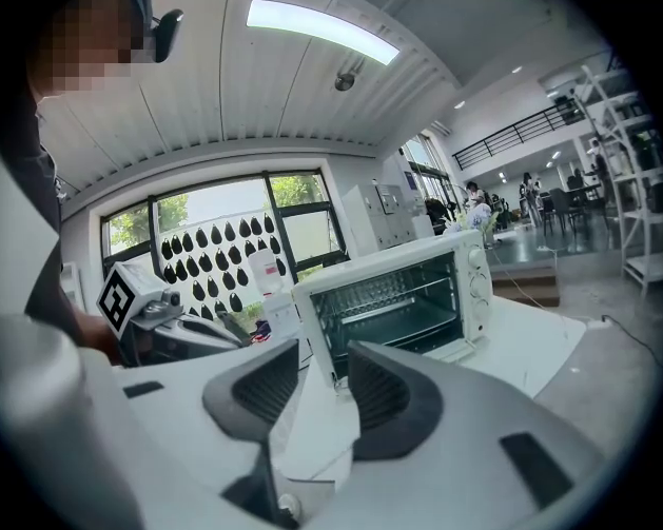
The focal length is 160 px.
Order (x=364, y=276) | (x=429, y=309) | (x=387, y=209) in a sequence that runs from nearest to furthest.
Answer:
1. (x=364, y=276)
2. (x=429, y=309)
3. (x=387, y=209)

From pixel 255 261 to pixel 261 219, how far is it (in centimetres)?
88.0

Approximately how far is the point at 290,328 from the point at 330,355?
4.473 ft

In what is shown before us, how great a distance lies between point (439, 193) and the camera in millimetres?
4534

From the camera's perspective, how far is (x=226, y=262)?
1.839 meters

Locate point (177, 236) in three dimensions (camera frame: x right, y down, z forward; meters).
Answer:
(-1.992, -0.375, 1.549)

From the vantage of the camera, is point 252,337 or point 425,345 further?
point 252,337

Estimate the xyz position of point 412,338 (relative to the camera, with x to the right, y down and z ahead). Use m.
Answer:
(0.186, 0.167, 0.325)

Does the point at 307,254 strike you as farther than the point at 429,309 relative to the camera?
Yes

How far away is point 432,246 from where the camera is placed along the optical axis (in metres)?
0.291

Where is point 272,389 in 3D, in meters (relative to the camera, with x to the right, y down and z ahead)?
(-0.031, 0.067, 0.070)

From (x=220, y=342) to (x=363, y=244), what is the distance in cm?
216.2

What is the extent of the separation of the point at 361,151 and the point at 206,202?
2755 mm

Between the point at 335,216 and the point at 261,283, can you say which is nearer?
the point at 261,283

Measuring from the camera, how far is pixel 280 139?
1.887 metres

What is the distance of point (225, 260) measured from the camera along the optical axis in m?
1.835

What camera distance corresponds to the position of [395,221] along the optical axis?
7.093 ft

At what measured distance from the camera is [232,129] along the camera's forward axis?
1.408 meters

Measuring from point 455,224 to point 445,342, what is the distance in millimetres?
343

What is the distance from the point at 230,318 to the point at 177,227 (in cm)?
141.8

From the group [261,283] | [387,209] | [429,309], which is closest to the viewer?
[429,309]

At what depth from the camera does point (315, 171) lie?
8.381 feet

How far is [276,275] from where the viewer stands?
1.592 metres
